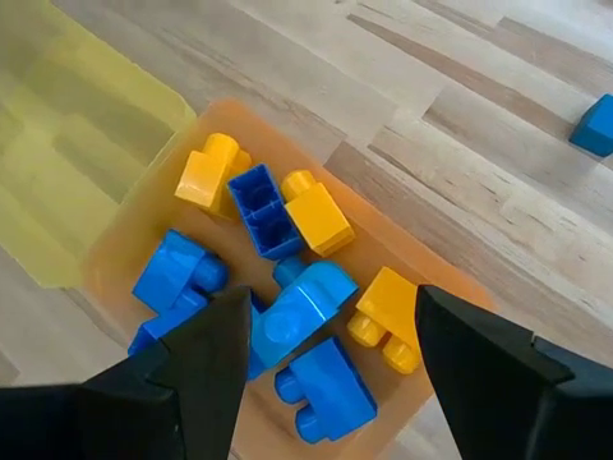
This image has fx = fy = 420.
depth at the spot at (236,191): 31.4 centimetres
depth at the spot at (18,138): 42.9 centimetres
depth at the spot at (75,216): 40.0 centimetres
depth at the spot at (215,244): 36.6 centimetres
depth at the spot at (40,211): 40.8 centimetres
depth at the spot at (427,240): 33.9 centimetres
